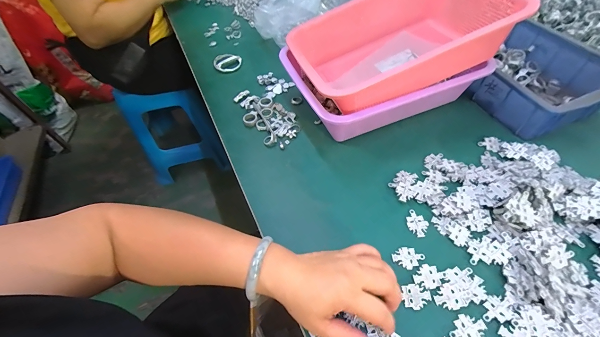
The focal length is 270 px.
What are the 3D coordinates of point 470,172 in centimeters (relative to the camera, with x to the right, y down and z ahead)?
(24.4, 0.5, 39.0)

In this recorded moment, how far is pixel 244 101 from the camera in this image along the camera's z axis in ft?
1.702

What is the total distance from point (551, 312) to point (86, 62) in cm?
104.2

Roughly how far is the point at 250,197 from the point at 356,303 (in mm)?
205

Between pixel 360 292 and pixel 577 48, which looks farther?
pixel 577 48

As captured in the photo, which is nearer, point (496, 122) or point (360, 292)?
point (360, 292)

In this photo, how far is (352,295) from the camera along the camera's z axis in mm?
258

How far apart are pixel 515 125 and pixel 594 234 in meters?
0.177

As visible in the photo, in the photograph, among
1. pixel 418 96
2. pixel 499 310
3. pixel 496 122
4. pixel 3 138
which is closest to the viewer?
pixel 499 310

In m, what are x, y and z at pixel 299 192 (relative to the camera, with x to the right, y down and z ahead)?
(0.000, 0.035, 0.397)

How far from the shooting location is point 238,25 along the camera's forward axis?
0.706 metres

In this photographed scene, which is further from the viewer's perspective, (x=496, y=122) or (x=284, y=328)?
(x=284, y=328)

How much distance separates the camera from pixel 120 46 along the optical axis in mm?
758

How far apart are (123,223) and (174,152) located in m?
1.010

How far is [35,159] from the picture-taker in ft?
4.164

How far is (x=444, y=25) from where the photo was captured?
0.502 metres

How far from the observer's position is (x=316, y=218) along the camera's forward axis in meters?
0.371

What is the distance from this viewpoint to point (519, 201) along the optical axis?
0.331m

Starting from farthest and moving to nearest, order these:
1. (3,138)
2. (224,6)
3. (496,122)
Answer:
(3,138)
(224,6)
(496,122)

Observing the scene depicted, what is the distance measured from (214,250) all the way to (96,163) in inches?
62.64

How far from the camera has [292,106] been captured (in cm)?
50.7

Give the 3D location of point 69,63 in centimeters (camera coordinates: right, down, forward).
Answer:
(-119.7, -54.3, 141.6)

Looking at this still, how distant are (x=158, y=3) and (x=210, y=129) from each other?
482mm
